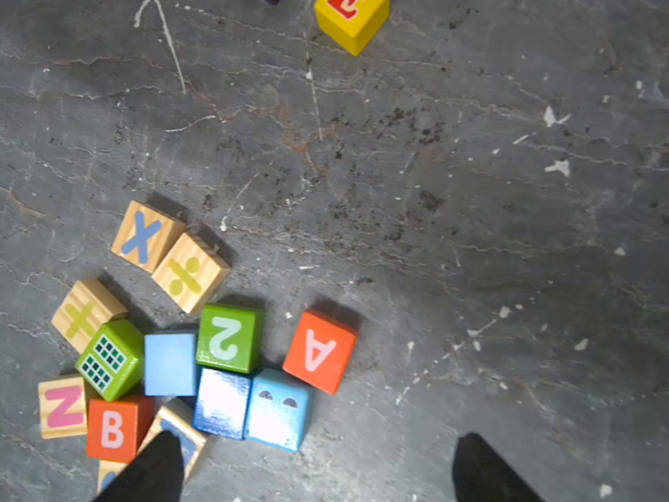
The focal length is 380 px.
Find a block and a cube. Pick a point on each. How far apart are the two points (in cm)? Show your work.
Block: pixel (321, 348), depth ≈ 18.8 cm
Cube: pixel (277, 416), depth ≈ 18.5 cm
Offset across the image ≈ 3.8 cm
Depth offset = 18.8 - 18.5 = 0.3 cm
Total distance = √(offset across the image² + depth offset²) = √(3.8² + 0.3²) = 3.8 cm
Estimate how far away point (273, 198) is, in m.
0.212
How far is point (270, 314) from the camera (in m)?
0.209
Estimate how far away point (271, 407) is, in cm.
18.6
